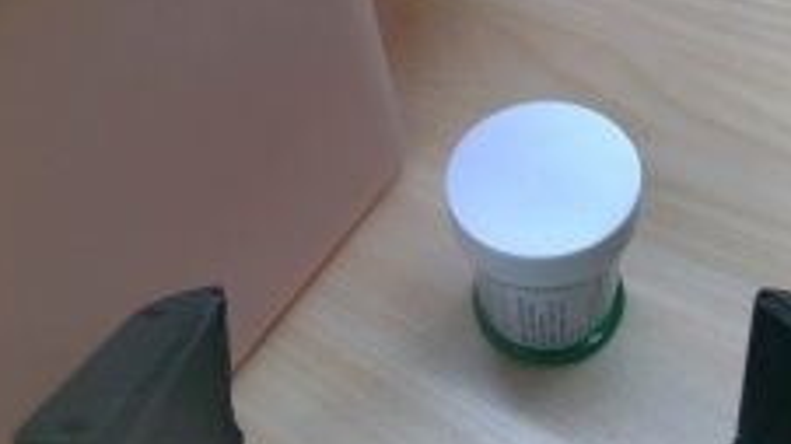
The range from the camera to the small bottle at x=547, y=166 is 158 millimetres.
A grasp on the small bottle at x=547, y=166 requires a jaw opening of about 35 millimetres.
